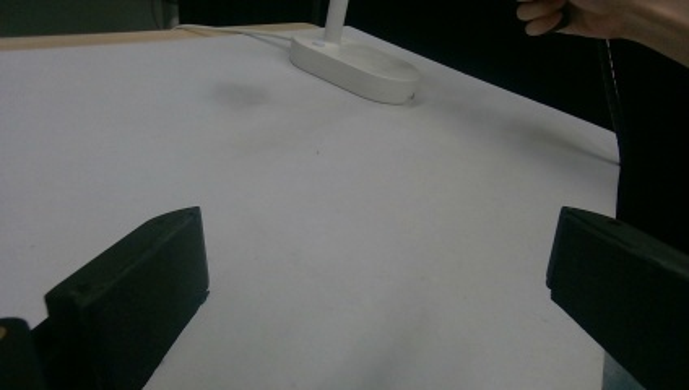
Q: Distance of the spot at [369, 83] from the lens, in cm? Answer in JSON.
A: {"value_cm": 39}
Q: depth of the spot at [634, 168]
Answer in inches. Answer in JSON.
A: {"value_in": 16}
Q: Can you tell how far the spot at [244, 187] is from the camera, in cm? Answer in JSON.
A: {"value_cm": 24}
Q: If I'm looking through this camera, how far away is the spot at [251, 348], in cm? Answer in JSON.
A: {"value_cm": 15}
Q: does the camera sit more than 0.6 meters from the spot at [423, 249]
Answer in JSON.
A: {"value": false}
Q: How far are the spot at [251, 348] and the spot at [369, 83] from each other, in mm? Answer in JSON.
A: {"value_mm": 315}
